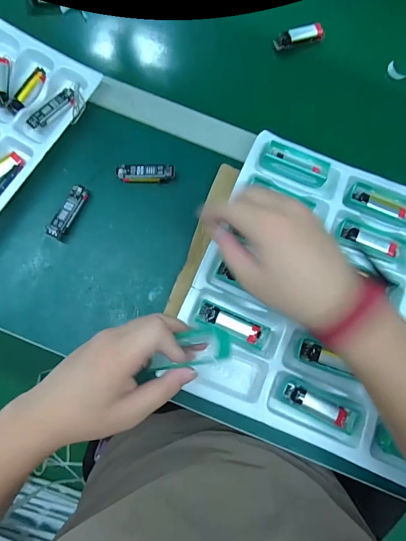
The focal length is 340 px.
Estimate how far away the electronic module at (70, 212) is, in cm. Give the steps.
Edge pixels: (84, 187), (52, 237)
Real size ≈ 7.0 cm
Apparent size = √((84 - 52)² + (237 - 187)²) = 59 px
Distance from the camera = focal length · real size / apparent size = 340 · 7.0 / 59 = 40.3 cm
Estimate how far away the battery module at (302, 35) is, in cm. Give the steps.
Edge pixels: (272, 44), (323, 29)
Real size ≈ 7.2 cm
Apparent size = √((323 - 272)² + (44 - 29)²) = 53 px
Distance from the camera = focal length · real size / apparent size = 340 · 7.2 / 53 = 46.2 cm
